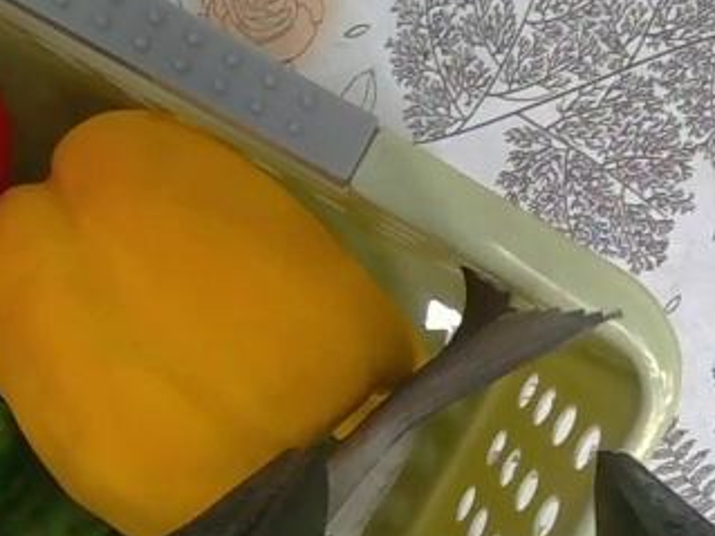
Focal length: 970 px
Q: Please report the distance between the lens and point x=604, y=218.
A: roughly 234 mm
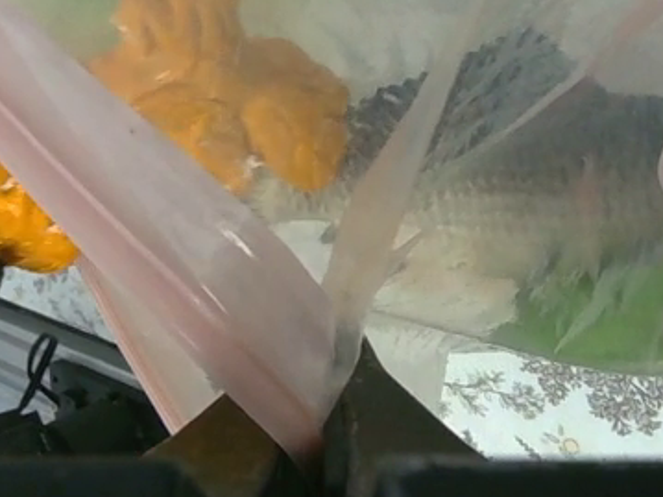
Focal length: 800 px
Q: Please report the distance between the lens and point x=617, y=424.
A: roughly 357 mm
